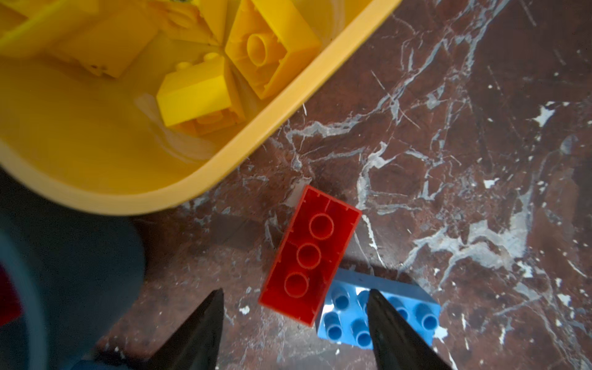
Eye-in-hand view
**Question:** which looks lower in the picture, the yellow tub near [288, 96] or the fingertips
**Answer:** The fingertips

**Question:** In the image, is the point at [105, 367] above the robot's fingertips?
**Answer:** No

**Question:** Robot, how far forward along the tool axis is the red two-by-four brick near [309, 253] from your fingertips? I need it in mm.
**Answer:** About 22 millimetres

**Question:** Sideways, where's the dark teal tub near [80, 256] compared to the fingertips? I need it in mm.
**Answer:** 86 millimetres left

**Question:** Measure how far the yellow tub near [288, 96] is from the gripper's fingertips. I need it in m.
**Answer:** About 0.082 metres

